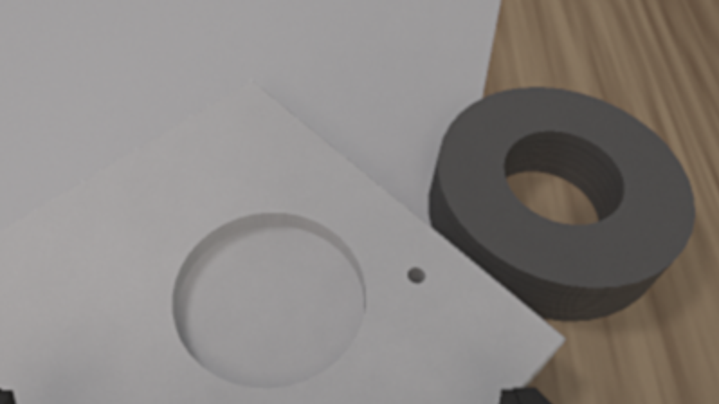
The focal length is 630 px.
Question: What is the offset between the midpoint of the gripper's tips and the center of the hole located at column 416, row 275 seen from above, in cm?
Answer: 5.3

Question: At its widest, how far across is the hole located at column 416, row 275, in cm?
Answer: 0.5

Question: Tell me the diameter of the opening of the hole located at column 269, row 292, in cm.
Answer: 4.5

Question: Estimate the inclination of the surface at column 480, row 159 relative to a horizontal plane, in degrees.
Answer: 0

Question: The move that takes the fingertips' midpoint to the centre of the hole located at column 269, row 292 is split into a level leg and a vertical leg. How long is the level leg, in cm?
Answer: 3.5

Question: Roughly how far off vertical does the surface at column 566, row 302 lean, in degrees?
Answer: 0

